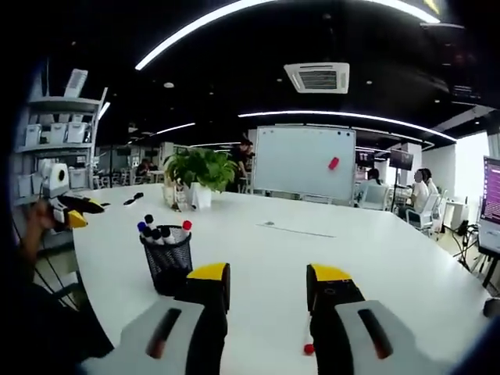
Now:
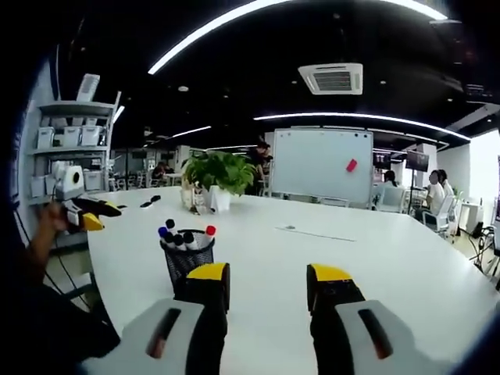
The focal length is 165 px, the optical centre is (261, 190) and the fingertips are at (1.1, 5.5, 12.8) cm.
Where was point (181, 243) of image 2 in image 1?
[159, 237]
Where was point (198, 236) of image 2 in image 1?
[176, 231]
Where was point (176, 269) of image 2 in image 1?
[157, 265]
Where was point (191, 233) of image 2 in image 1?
[169, 227]
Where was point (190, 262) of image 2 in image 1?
[168, 256]
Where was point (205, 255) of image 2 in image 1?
[182, 250]
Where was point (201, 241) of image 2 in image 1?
[179, 235]
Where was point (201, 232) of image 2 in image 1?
[178, 227]
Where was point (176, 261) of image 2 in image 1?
[155, 255]
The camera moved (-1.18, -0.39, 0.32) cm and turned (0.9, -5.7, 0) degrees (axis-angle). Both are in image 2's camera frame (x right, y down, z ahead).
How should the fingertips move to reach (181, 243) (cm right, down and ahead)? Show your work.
Same point in image 1: (159, 237)
Lens distortion: too large to triangulate
Depth by eye ~ 18.3 cm
Right of the camera ~ -10.1 cm
Down from the camera ~ 6.6 cm
From the fingertips = (right, down, depth) - fingertips = (-10.1, 6.6, 18.3) - (1.1, 5.5, 12.8) = (-11.2, 1.1, 5.5) cm
Between the fingers? no
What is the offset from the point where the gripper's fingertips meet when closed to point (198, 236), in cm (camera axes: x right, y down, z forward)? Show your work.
Same point in image 1: (176, 231)
Lens distortion: too large to triangulate
Depth by eye ~ 26.0 cm
Right of the camera ~ -10.8 cm
Down from the camera ~ 7.8 cm
From the fingertips = (right, down, depth) - fingertips = (-10.8, 7.8, 26.0) - (1.1, 5.5, 12.8) = (-11.9, 2.3, 13.2) cm
Between the fingers? no
